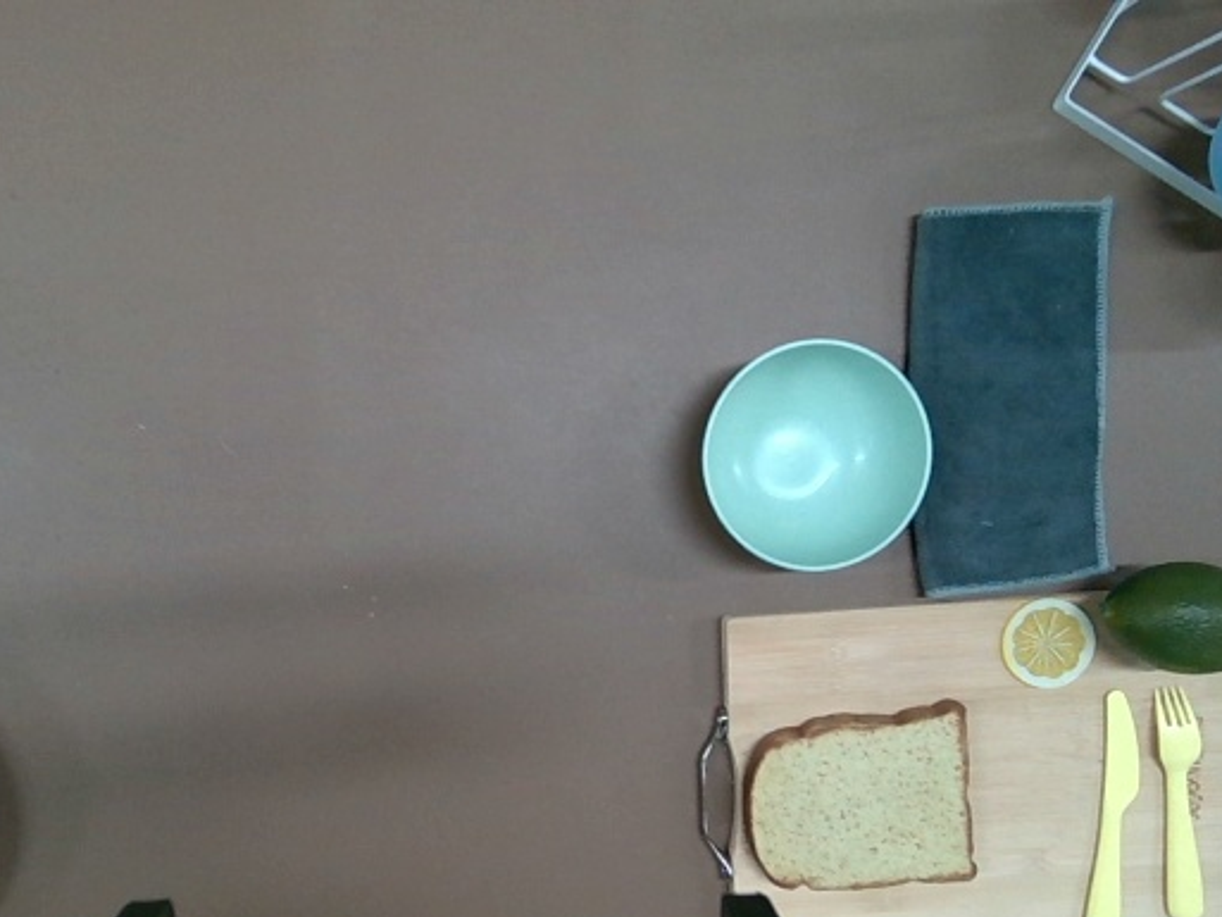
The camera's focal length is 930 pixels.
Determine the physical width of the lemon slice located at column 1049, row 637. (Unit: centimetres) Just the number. 5.9
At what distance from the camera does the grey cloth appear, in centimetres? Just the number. 56.7
